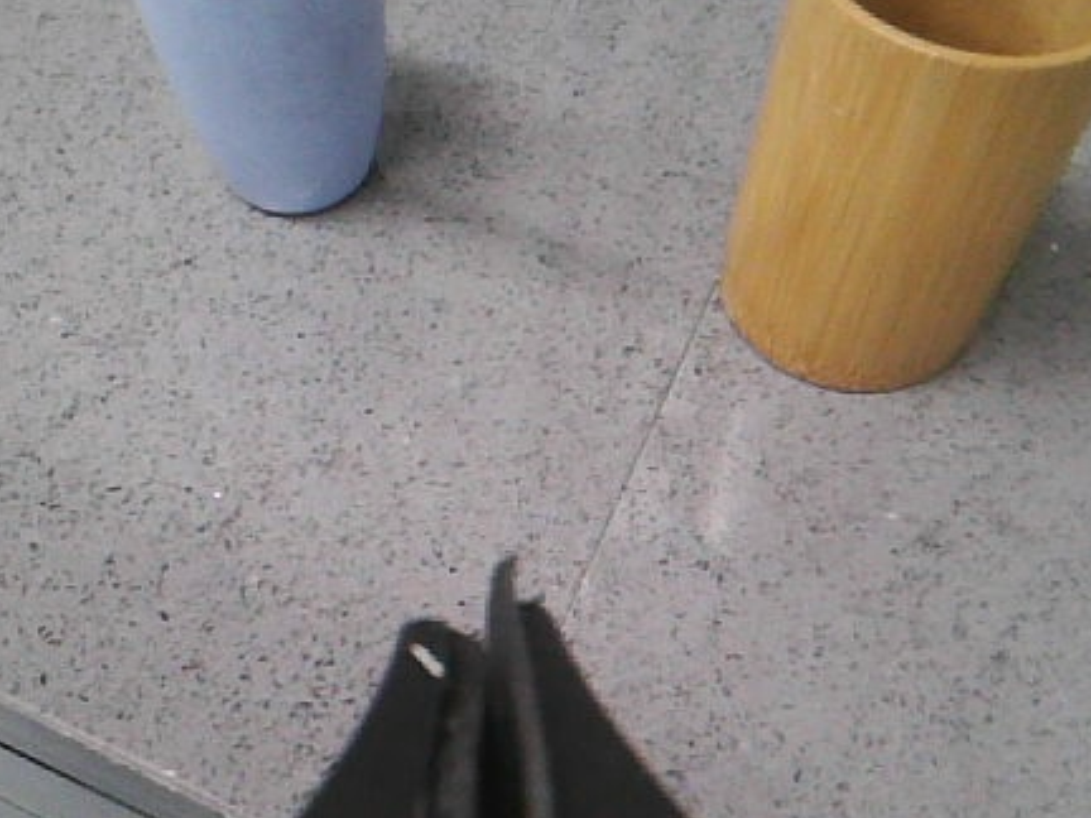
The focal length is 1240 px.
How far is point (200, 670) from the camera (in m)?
0.338
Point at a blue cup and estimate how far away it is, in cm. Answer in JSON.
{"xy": [271, 59], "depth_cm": 35.5}
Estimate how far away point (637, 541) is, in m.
0.356
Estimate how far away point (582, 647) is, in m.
0.338
